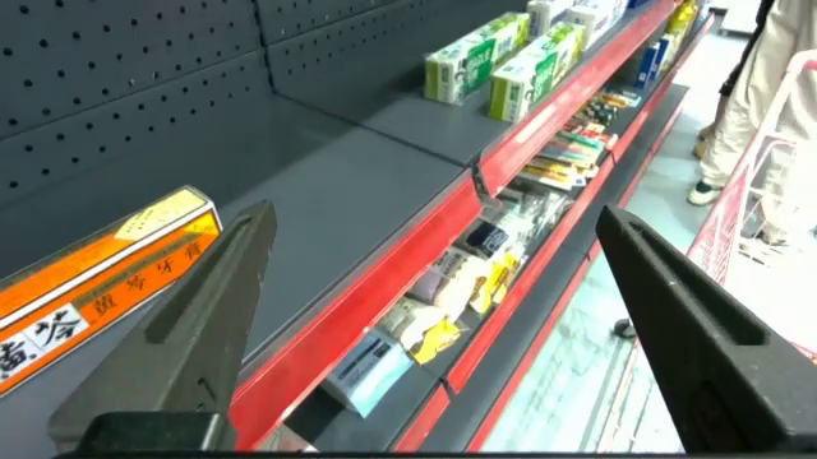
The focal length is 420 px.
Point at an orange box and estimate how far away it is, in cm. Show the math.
Pixel: (74, 292)
Endpoints: (72, 246), (118, 318)
Span in pixels = √((118 - 72)² + (318 - 246)²) = 85 px
True span ≈ 5.5 cm
Distance from the camera = focal length × true span / span in pixels = 420 × 5.5 / 85 = 27.2 cm
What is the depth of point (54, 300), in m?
0.250
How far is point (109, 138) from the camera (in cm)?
42.9
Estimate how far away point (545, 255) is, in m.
0.936
